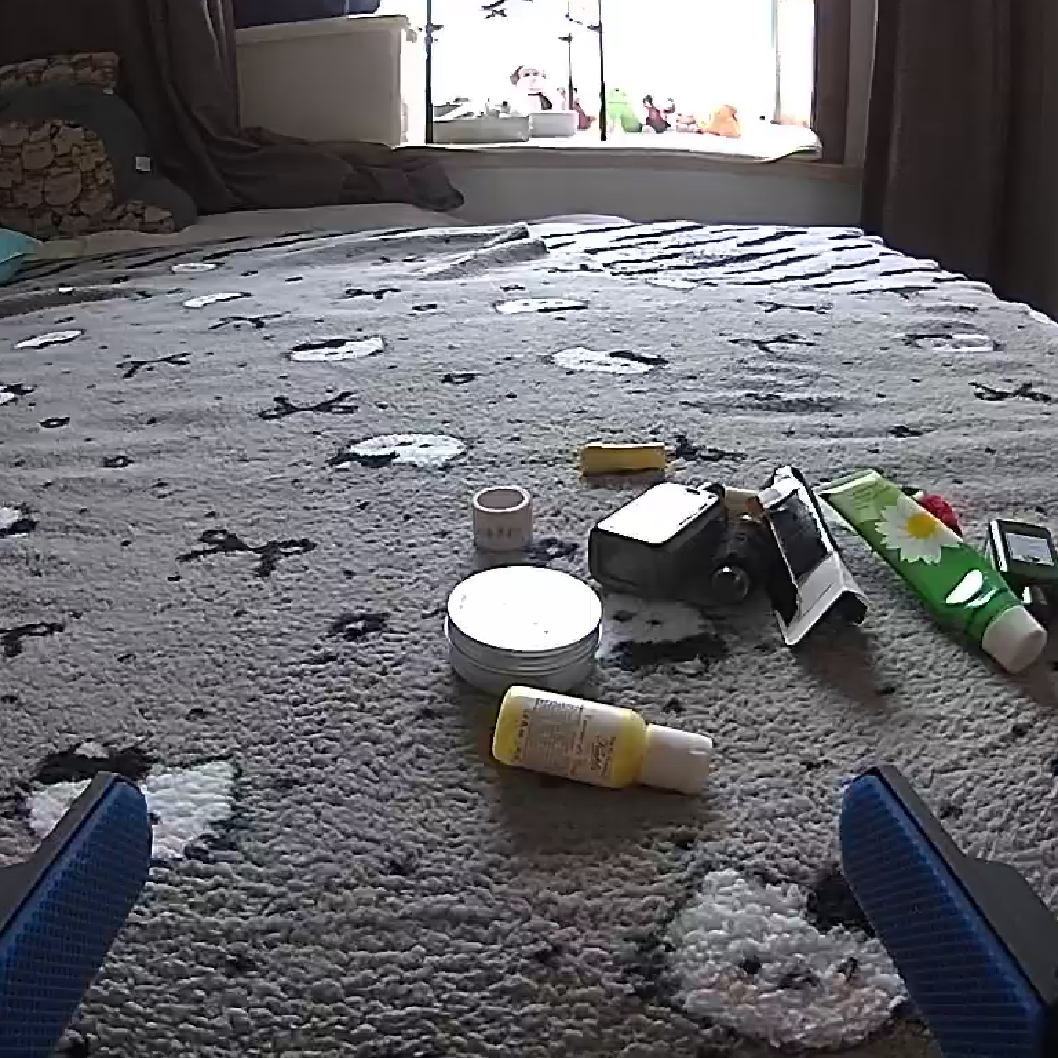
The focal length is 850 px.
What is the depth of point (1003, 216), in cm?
160.8
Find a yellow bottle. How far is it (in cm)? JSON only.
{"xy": [598, 741], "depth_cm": 30.5}
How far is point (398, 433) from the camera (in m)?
0.626
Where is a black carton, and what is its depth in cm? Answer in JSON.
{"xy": [807, 555], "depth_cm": 40.5}
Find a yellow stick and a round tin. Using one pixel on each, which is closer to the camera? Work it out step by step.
Yellow stick: pixel (621, 459), depth ≈ 55.1 cm
Round tin: pixel (522, 627), depth ≈ 36.0 cm
Comparison: 36.0 < 55.1
Answer: round tin
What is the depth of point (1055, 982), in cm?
6.4
